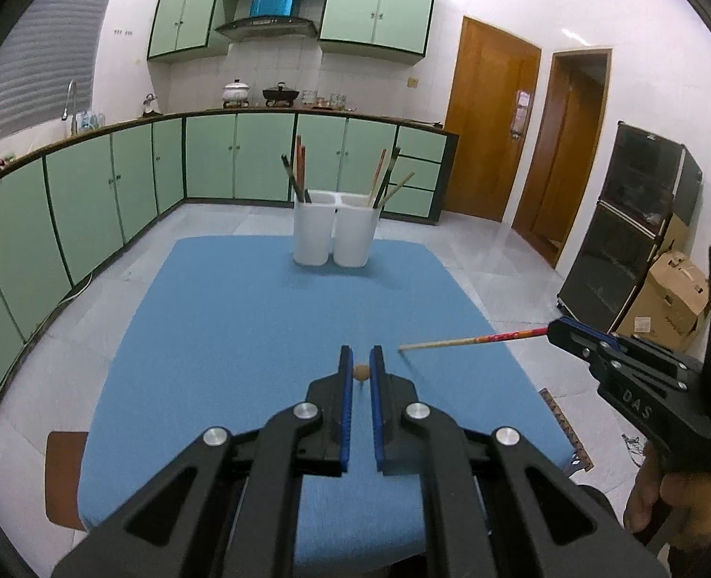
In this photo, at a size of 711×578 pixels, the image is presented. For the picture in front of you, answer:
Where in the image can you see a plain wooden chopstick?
(361, 372)

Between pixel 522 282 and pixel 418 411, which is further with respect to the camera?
pixel 522 282

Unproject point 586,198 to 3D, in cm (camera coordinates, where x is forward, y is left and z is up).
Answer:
(163.7, -178.6, 69.4)

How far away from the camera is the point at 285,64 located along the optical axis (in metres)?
1.94

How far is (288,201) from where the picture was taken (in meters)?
2.18

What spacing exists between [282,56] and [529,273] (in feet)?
9.00

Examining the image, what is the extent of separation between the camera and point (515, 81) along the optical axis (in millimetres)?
1961

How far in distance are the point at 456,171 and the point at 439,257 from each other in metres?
1.26

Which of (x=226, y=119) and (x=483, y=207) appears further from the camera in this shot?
(x=483, y=207)

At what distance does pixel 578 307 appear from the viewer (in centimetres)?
135.1

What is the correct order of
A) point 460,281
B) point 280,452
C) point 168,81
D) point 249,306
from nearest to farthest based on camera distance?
point 280,452 < point 249,306 < point 460,281 < point 168,81

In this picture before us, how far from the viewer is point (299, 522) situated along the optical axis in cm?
18.8

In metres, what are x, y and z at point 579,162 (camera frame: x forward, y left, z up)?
(2.223, -2.425, 1.363)

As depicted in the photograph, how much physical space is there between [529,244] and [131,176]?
10.779ft

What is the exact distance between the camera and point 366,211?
0.48m

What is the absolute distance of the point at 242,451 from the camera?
2.74 inches

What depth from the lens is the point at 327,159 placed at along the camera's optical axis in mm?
1994

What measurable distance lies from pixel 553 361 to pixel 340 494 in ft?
4.34
